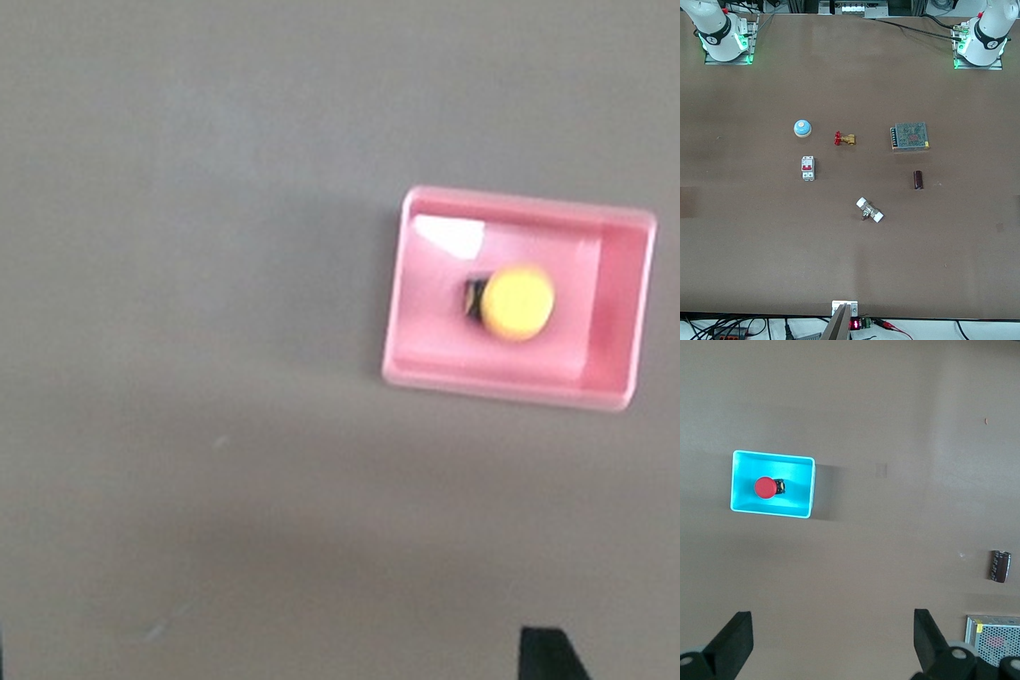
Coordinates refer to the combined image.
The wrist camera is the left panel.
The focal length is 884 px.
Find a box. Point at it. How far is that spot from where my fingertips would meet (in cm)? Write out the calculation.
Where the fingertips would meet: at (268, 649), depth ≈ 16.4 cm
Box: at (505, 380), depth ≈ 53.4 cm
Ahead = object depth - fingertip depth = 53.4 - 16.4 = 37.0 cm
Right of the fingertips ≈ 12.0 cm
Down from the fingertips ≈ -2.8 cm
Distance = √(ahead² + right² + down²) = √(37.0² + 12.0² + (-2.8)²) = 39.0 cm
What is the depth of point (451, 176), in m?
0.567
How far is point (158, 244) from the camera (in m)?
0.569
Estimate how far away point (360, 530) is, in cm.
58.1
